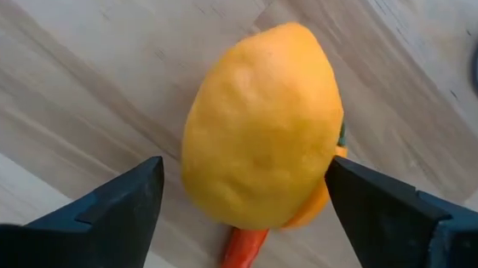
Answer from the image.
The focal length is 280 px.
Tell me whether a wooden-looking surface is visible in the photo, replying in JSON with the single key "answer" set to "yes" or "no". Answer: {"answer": "yes"}
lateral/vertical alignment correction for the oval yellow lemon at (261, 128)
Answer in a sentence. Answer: Move 1 millimetre to the right and 23 millimetres up to align with the oval yellow lemon at (261, 128).
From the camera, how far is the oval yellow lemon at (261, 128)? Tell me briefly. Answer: Somewhere near 86 millimetres.
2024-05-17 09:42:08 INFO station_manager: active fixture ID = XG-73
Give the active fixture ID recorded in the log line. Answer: The active fixture ID is XG-73.
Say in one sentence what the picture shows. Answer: The picture shows a yellow-orange, fruit-like object in front of a black two-fingered gripper, with a wood-grain surface behind it.
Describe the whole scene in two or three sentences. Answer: A rounded yellow-orange object sits near the tips of two black gripper fingers, above a surface with a wood-grain look. Parts of an orange item and a red item show from behind it. A dark object is partly visible at the right edge.
